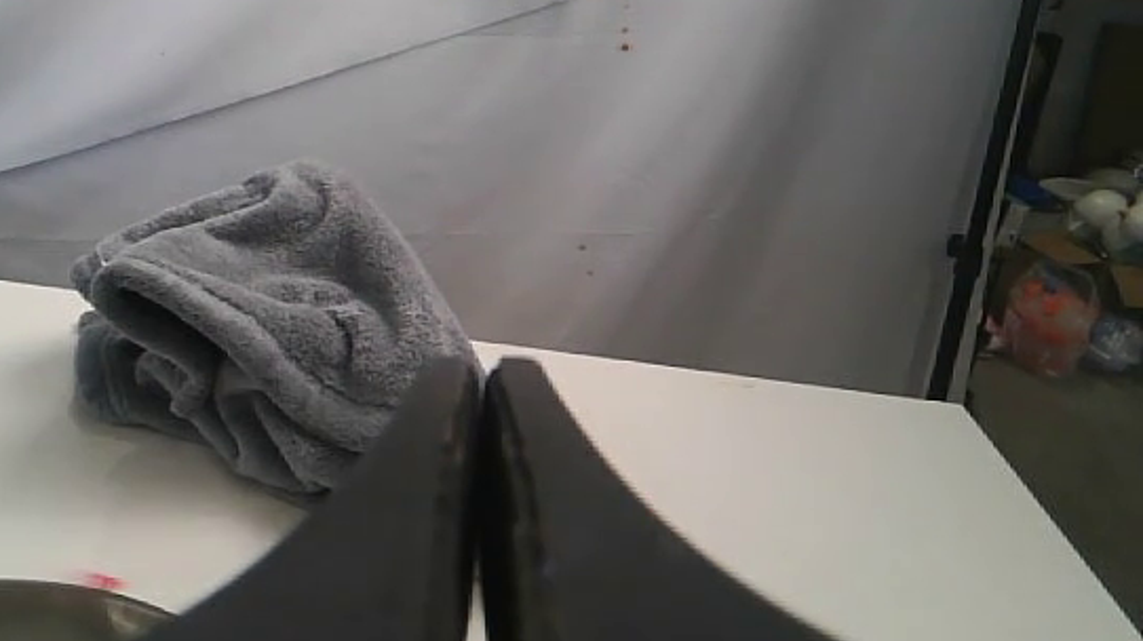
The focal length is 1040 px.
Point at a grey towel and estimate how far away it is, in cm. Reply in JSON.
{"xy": [268, 317], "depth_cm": 50.8}
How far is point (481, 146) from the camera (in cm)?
125.2
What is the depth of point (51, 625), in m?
0.411
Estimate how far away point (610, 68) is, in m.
1.229
